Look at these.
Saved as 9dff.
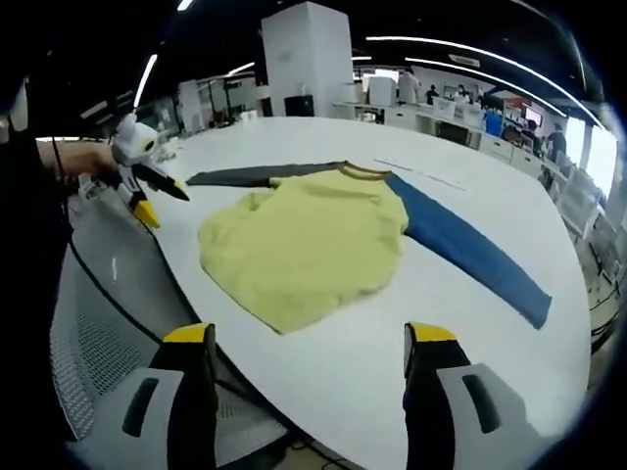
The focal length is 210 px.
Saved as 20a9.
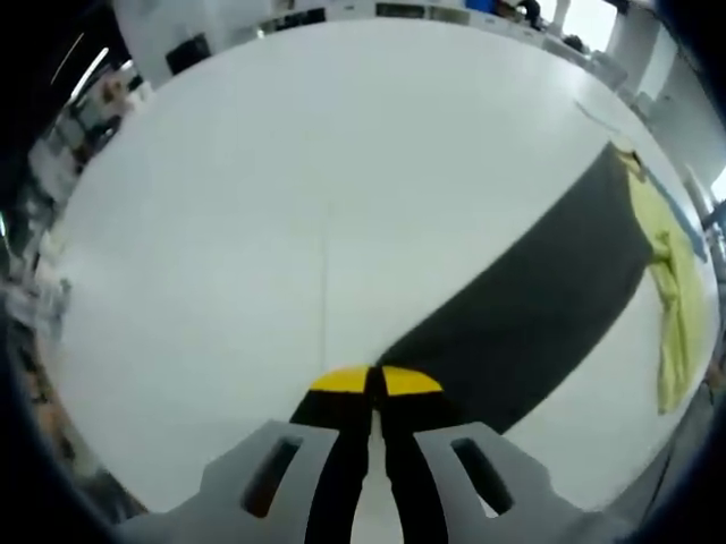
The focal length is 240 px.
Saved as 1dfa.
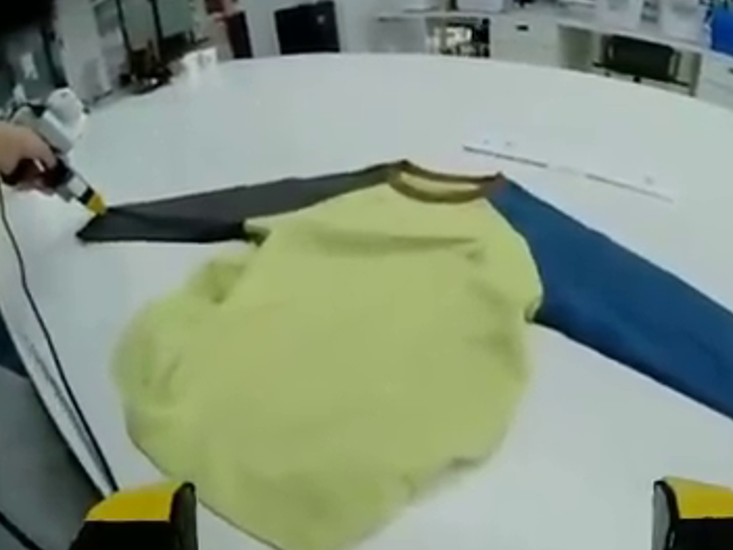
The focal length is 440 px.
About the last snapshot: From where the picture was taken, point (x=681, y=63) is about 223.7 centimetres away.
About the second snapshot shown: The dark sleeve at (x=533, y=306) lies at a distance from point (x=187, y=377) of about 24.8 centimetres.
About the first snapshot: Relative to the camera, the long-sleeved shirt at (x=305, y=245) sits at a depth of 29.9 centimetres.
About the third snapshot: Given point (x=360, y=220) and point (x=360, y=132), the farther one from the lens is point (x=360, y=132).
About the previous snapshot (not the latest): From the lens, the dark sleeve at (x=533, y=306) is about 13.0 centimetres away.
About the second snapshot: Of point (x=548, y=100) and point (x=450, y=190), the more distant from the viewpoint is point (x=548, y=100).
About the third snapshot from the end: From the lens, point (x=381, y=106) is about 201.7 centimetres away.
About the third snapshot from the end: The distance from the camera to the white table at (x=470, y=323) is 17.6 centimetres.
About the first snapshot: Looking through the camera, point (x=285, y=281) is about 25.2 centimetres away.
